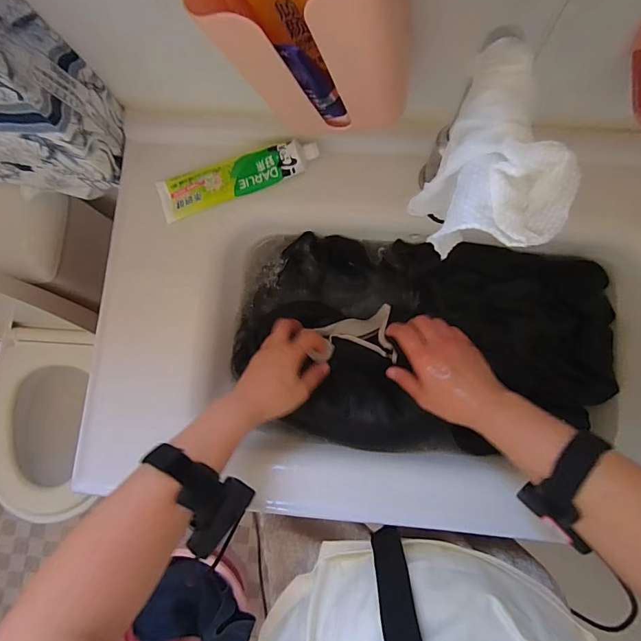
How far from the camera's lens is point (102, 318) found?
50.4 cm

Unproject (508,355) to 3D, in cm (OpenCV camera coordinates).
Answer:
(23.9, 4.4, 50.4)

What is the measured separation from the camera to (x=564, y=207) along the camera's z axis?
0.238 metres

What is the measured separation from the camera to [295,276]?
54.7cm

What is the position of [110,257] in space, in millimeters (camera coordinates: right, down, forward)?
(-256, -77, 506)

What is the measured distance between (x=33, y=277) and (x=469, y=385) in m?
0.703

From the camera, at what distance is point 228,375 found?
527 mm

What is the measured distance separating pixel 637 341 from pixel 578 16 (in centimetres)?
42.5

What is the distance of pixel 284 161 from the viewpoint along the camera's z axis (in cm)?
48.8

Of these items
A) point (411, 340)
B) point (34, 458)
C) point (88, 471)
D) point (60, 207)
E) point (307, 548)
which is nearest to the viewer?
point (411, 340)

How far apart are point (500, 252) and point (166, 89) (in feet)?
1.500

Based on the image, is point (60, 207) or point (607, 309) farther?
point (60, 207)

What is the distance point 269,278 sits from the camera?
0.552m

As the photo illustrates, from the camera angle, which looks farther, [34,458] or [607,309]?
[34,458]

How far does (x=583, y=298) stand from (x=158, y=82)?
0.585m

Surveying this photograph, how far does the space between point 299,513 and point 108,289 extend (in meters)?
0.397

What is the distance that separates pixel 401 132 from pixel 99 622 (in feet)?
1.728

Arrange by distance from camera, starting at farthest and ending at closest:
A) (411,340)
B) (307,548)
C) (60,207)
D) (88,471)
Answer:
(60,207) > (307,548) > (88,471) > (411,340)

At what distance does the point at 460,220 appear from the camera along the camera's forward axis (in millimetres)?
232

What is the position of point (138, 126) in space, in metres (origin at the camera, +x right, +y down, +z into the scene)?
(-0.225, -0.241, 0.511)

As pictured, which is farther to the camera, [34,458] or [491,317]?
[34,458]

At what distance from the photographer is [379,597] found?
0.375 m

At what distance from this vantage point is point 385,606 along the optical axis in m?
0.364
